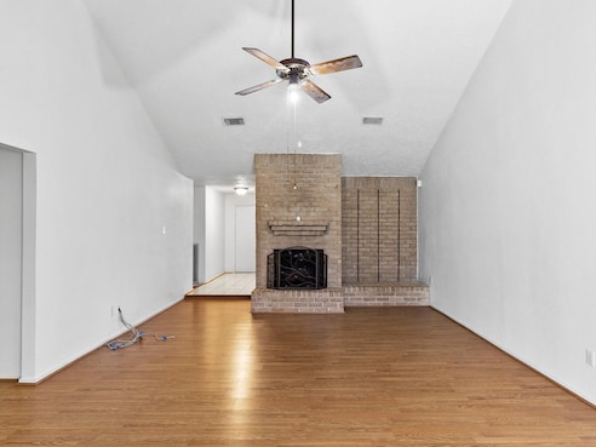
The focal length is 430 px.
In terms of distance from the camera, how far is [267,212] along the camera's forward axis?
7.01 metres

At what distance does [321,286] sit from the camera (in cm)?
709

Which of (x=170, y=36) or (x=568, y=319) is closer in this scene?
(x=568, y=319)

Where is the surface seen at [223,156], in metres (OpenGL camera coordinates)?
(-1.21, 1.09, -7.12)

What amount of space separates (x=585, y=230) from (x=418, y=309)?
3926 mm

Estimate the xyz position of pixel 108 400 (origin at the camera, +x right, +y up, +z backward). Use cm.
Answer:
(-138, -129, -315)

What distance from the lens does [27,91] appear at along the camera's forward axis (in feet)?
11.5

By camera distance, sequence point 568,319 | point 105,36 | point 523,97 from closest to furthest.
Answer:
1. point 568,319
2. point 523,97
3. point 105,36

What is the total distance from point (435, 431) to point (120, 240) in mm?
3993

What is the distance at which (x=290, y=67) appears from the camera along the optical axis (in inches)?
138

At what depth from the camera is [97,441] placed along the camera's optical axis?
8.27 feet

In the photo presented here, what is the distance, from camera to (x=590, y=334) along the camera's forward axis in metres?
2.91

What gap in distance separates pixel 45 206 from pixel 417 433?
3376 mm

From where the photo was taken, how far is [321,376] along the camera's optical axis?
11.8 ft

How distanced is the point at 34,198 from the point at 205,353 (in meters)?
2.09

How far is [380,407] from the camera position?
2.92 m

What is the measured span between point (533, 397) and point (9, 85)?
14.8ft

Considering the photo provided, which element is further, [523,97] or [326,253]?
[326,253]

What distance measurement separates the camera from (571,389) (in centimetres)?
311

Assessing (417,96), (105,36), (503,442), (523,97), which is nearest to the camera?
(503,442)

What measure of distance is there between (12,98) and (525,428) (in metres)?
4.25

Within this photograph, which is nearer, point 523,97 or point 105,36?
point 523,97

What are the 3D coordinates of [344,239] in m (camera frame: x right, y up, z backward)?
(0.85, -0.29, -7.75)
